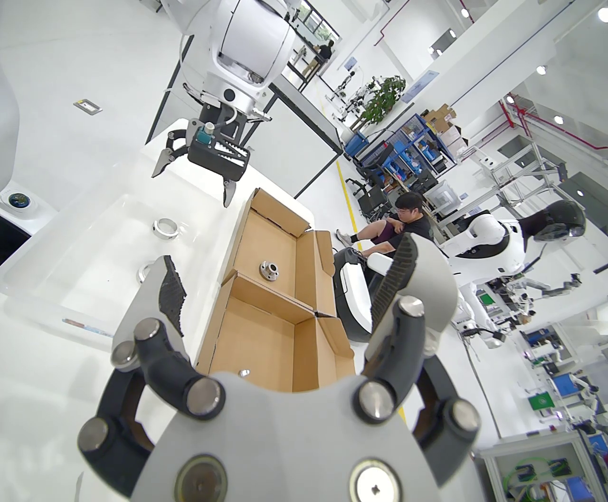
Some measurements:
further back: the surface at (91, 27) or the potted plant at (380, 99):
The potted plant at (380, 99)
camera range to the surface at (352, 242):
3.0 m
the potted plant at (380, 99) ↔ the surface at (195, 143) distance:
5.5 m
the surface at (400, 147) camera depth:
4.4 m
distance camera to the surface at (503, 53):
3.7 m
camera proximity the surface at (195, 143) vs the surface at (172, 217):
The surface at (195, 143)
